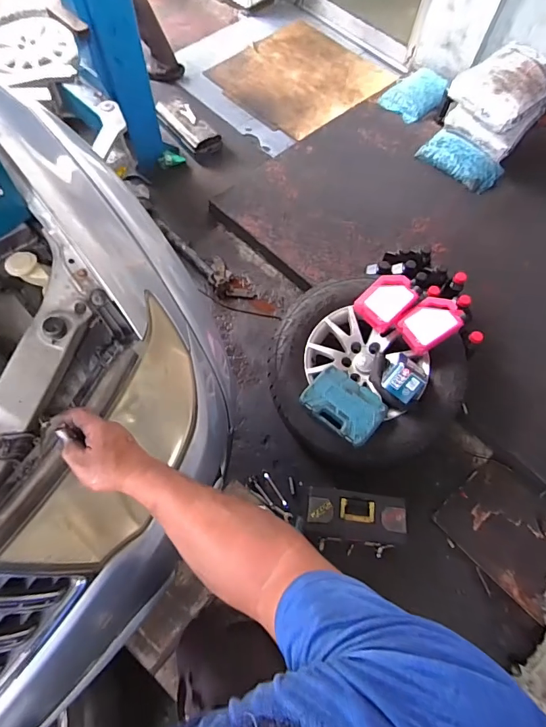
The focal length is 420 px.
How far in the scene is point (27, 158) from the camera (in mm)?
635

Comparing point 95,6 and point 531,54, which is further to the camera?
point 531,54

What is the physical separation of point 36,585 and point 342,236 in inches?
75.97

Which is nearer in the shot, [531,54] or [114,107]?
[114,107]

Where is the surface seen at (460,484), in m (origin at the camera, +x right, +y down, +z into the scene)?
(0.751, 0.487, 1.689)

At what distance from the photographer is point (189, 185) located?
91.22 inches

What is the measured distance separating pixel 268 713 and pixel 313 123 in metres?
2.754

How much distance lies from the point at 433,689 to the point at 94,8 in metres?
2.210

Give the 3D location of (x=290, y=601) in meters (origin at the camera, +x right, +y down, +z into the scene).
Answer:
(0.015, 0.207, 0.366)

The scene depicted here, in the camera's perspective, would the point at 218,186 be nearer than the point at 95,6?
No

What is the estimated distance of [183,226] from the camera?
7.823 feet

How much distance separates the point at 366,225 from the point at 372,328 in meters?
0.718

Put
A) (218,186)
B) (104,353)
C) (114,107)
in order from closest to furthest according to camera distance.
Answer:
(104,353) < (114,107) < (218,186)

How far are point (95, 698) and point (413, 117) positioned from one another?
294.2 centimetres

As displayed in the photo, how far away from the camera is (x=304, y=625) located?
0.330 meters

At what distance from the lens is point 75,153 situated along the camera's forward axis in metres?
0.805

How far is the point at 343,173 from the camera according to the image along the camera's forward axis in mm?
2130

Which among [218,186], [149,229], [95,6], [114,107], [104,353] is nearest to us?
[104,353]

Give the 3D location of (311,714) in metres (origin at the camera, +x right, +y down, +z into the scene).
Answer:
(0.022, 0.205, 0.245)

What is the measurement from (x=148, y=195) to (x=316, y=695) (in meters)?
2.399

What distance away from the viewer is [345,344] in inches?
65.60

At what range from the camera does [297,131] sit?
2429mm

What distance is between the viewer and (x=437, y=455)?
163.1 cm
